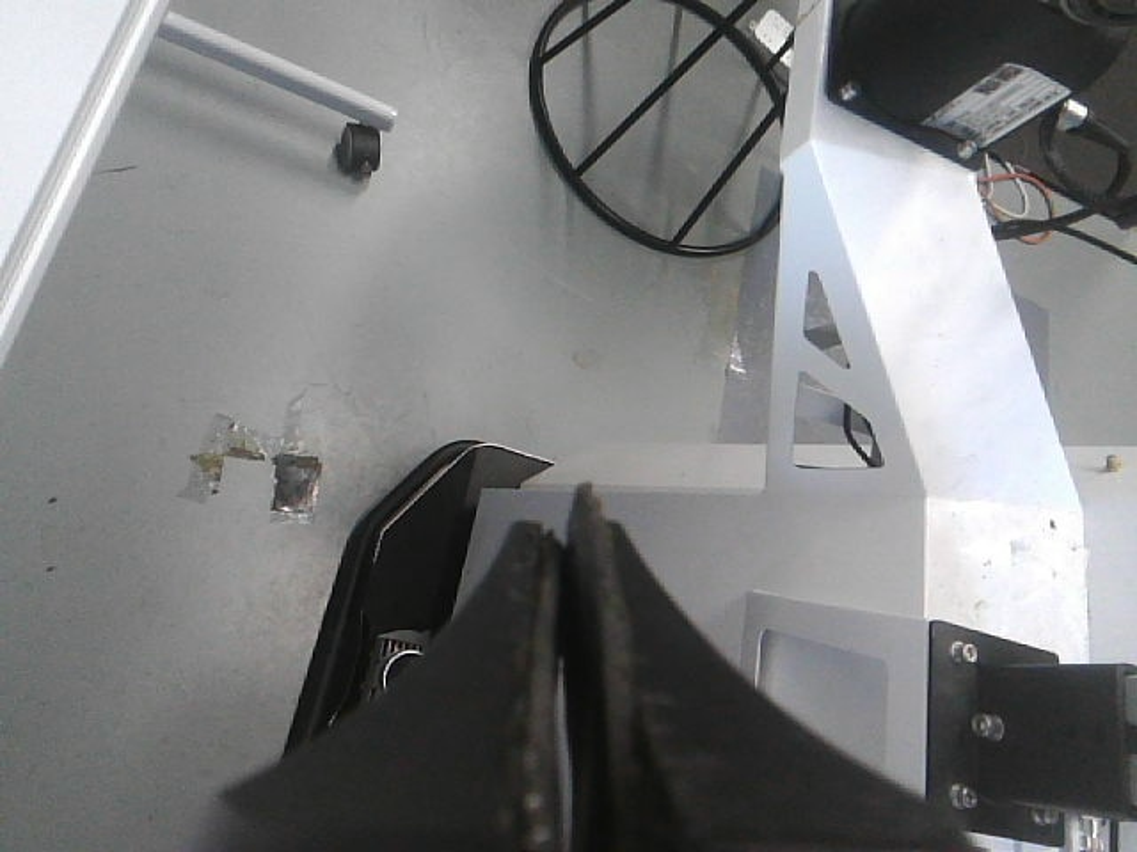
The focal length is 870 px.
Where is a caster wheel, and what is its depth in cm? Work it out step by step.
Location: (357, 151)
Edge pixels: (357, 125), (357, 176)
Apparent size = 176 − 125 = 51 px
Real size ≈ 6.4 cm
Distance from the camera = focal length × real size / apparent size = 870 × 6.4 / 51 = 109.2 cm
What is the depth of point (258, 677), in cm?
92.4
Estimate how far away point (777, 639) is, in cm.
51.3
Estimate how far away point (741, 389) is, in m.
1.310
